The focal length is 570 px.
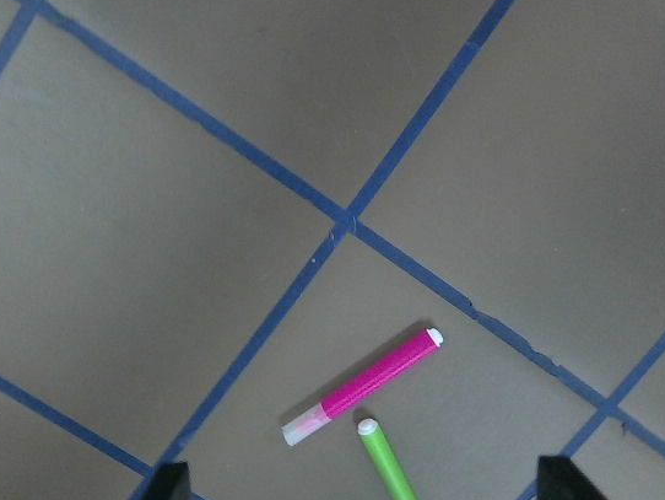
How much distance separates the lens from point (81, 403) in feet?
1.299

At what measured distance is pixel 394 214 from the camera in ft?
1.228

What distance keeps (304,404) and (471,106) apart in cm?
23.0

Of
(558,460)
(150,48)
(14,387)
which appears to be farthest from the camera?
(14,387)

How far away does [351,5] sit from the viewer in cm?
34.6

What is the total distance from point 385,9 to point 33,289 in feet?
0.952

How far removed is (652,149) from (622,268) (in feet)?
0.259

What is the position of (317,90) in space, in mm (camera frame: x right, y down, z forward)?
(-10, -99, 356)

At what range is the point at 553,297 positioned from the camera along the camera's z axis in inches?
15.35

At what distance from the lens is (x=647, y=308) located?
39.3cm

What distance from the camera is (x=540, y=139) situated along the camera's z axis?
36.7cm

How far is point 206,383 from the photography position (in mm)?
396

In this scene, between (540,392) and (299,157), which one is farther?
(540,392)

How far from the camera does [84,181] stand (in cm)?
36.3

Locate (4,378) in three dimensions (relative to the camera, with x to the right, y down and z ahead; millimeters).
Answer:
(-230, 90, 390)

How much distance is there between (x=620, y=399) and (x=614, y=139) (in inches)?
7.21

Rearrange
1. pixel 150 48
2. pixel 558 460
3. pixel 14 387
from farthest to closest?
pixel 14 387 > pixel 150 48 > pixel 558 460

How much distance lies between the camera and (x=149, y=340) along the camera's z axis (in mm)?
388

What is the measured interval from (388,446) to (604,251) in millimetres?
198

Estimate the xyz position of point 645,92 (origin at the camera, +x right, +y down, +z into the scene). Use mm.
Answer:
(195, -98, 363)

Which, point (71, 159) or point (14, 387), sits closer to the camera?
point (71, 159)

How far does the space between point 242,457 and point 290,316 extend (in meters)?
0.114

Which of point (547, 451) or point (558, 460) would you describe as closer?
point (558, 460)
